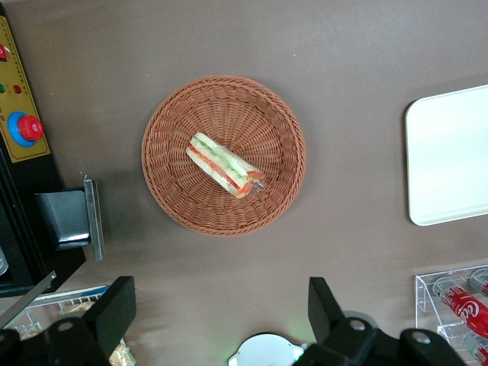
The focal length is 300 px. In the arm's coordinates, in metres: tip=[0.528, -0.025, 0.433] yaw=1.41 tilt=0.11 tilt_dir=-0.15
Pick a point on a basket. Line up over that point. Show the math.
Basket: pixel (274, 114)
Where the gripper would land: (237, 163)
Error right in the image ~ 0.067 m
Error up in the image ~ 0.074 m
Image right, in the arm's axes = (cos(yaw), sin(yaw)) = (cos(1.41), sin(1.41)) = (0.160, 0.987)
Image up, in the arm's axes = (-sin(yaw), cos(yaw)) = (-0.987, 0.160)
Move = error right * image right + error up * image up = 0.067 * (0.160, 0.987) + 0.074 * (-0.987, 0.160) = (-0.062, 0.078) m
Target = tip + move = (0.528, -0.025) + (-0.062, 0.078) = (0.466, 0.053) m
Distance to move = sqrt((-0.062)**2 + 0.078**2) = 0.100 m
Lined up already (within 0.02 m)? 0.100 >= 0.02, so no
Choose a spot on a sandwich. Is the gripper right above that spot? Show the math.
Sandwich: pixel (226, 165)
Where the gripper would land: (237, 163)
Error right in the image ~ -0.017 m
Error up in the image ~ -0.004 m
Image right, in the arm's axes = (cos(yaw), sin(yaw)) = (cos(1.41), sin(1.41)) = (0.160, 0.987)
Image up, in the arm's axes = (-sin(yaw), cos(yaw)) = (-0.987, 0.160)
Move = error right * image right + error up * image up = -0.017 * (0.160, 0.987) + (-0.004) * (-0.987, 0.160) = (0.001, -0.017) m
Target = tip + move = (0.528, -0.025) + (0.001, -0.017) = (0.529, -0.042) m
Distance to move = sqrt(0.001**2 + (-0.017)**2) = 0.017 m
Lined up (within 0.02 m)? 0.017 < 0.02, so yes
